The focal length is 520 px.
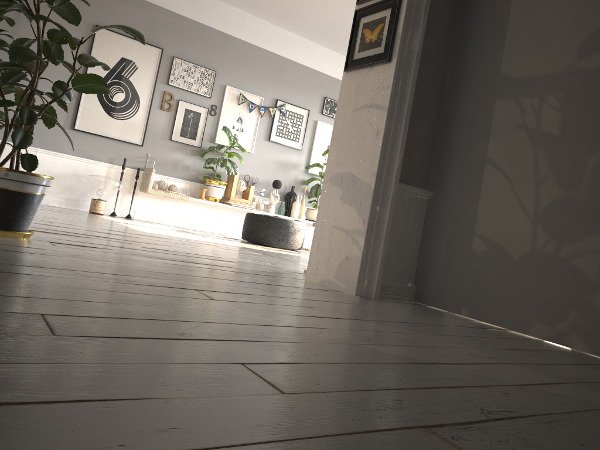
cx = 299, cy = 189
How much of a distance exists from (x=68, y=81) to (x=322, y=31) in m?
5.27

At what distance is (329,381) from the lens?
0.99 m

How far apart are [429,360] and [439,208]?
1.50 meters

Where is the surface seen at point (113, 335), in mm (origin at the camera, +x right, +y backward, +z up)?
(-369, -1028, -289)

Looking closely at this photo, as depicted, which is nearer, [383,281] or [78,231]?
[383,281]

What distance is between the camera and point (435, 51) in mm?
2803

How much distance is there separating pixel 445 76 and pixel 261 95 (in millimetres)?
4620

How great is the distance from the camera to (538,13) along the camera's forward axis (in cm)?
249

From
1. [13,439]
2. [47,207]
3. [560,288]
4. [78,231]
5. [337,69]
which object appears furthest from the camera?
[337,69]

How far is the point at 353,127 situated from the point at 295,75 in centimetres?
497

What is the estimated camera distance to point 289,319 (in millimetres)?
1552

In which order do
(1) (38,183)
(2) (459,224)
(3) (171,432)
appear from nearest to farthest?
1. (3) (171,432)
2. (1) (38,183)
3. (2) (459,224)

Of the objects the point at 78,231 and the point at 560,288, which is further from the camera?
the point at 78,231

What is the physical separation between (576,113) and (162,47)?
527cm

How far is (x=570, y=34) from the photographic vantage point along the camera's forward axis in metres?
2.33

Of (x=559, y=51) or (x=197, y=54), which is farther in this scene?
(x=197, y=54)

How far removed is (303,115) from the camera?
7626 mm

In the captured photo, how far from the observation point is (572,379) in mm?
1443

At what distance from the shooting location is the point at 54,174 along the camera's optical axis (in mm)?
5785

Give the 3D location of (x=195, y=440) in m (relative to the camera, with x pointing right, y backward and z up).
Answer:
(-0.13, -0.63, -0.31)

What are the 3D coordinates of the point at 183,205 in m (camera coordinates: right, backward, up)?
(-1.49, -6.66, -0.20)

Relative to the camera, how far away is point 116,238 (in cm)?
318

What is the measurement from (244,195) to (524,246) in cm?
501
